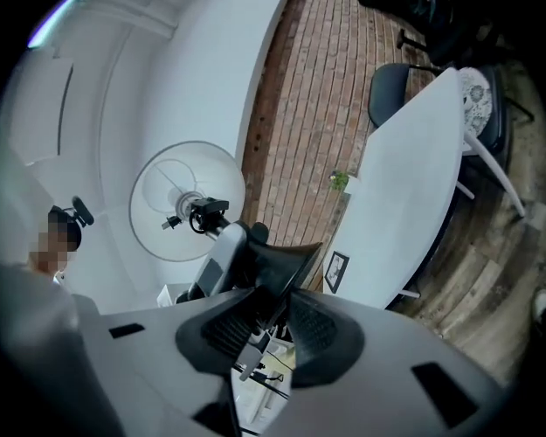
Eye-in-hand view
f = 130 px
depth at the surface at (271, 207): 0.864m
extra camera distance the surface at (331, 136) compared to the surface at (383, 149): 0.255m
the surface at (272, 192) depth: 0.831m
